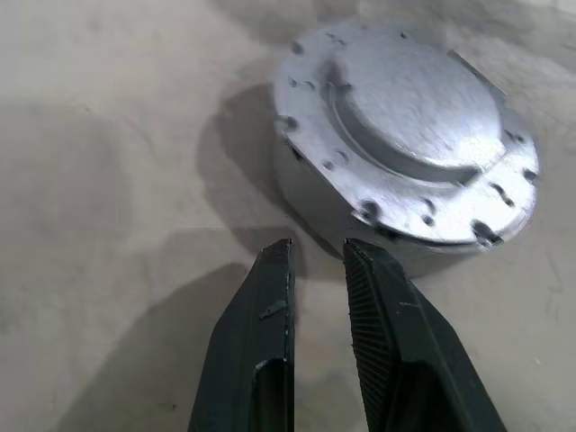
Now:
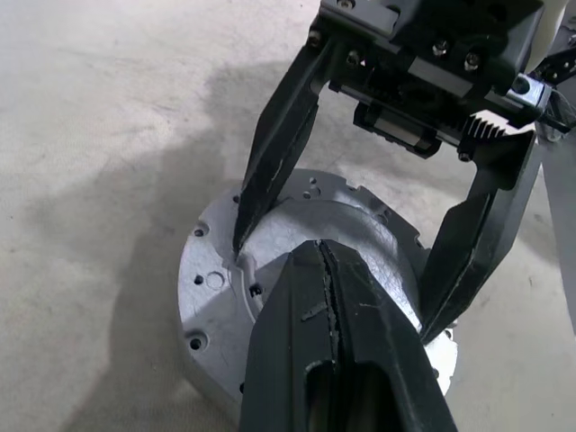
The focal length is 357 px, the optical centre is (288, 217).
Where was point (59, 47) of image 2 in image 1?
out of view
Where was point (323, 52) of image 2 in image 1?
out of view
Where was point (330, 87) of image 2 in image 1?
out of view
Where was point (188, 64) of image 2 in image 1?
out of view
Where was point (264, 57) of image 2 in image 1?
out of view
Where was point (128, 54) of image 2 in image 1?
out of view
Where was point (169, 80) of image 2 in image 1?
out of view
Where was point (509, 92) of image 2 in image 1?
out of view
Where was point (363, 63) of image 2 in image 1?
out of view
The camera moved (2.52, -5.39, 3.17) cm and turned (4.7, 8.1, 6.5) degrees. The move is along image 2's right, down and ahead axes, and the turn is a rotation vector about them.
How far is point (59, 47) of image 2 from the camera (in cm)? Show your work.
Match in image 1: out of view, so can't triangulate
Estimated depth ≈ 17.4 cm
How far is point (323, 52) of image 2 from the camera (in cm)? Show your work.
Match in image 1: out of view, so can't triangulate
Estimated depth ≈ 11.9 cm
